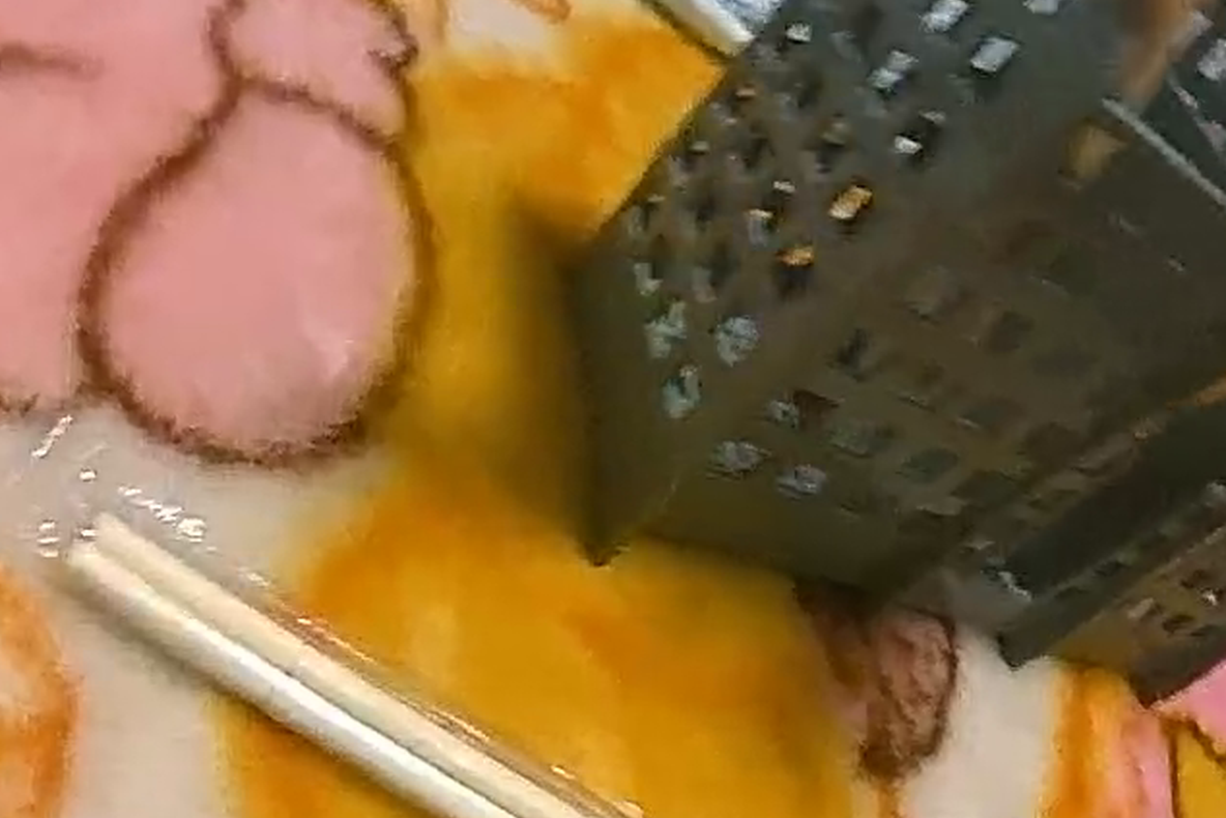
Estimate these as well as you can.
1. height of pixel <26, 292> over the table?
It's 0.0 inches up.
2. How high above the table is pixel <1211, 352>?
Its height is 3.3 inches.
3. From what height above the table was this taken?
It's 5.3 inches up.
